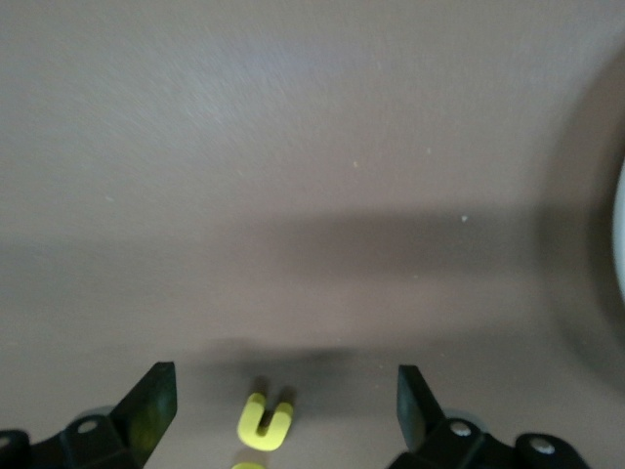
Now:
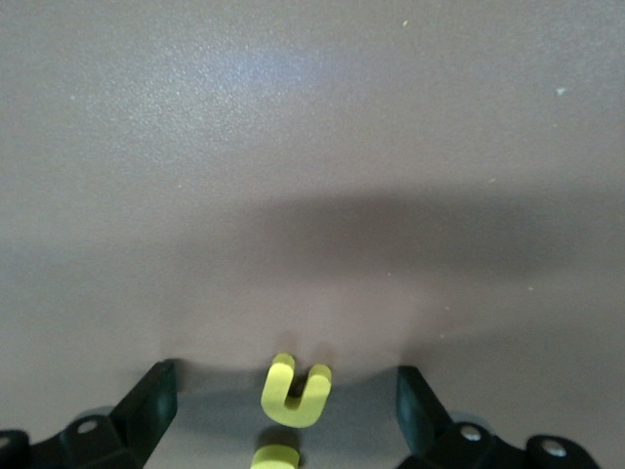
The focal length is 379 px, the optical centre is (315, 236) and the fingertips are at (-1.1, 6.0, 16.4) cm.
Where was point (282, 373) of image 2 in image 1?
[255, 409]
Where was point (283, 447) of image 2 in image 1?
[255, 465]
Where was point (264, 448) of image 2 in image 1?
[238, 465]
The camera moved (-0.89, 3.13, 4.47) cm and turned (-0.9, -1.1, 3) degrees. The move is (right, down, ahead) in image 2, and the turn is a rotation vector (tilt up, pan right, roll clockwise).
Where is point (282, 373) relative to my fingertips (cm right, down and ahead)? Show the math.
In image 1: (255, 409)
Lens distortion: small
Corrected for the turn = (255, 409) rotated by (0.9, 1.1, -3) degrees = (272, 404)
Disparity in y = 404 - 373 = 31 px
Pixels from centre = 404 - 236 = 168 px
Depth = (focal length * move down - pixels from centre * move ahead) / disparity = (379 * 3.13 - 168 * 4.47) / 31 = (1186.27 - 750.96) / 31 = 435.31 / 31 = 14.0 cm
Right of the camera = (x - centre x) * depth / focal length = (282 - 315) * 14.0 / 379 = -1.2 cm
Down from the camera = (y - centre y) * depth / focal length = (373 - 236) * 14.0 / 379 = 5.1 cm
From the fingertips = (right, down, depth) - fingertips = (-1.2, 5.1, 14.0) - (-1.1, 6.0, 16.4) = (-0.1, -0.9, -2.4) cm
Between the fingers? maybe
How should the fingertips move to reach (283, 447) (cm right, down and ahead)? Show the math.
In image 1: (255, 465)
Lens distortion: small, but there's too little parallax to triangulate reliably
Estimated depth: about 14.9 cm
Right of the camera = (x - centre x) * depth / focal length = (283 - 315) * 14.9 / 379 = -1.3 cm
Down from the camera = (y - centre y) * depth / focal length = (447 - 236) * 14.9 / 379 = 8.3 cm
From the fingertips = (right, down, depth) - fingertips = (-1.3, 8.3, 14.9) - (-1.1, 6.0, 16.4) = (-0.2, 2.3, -1.5) cm
Between the fingers? no
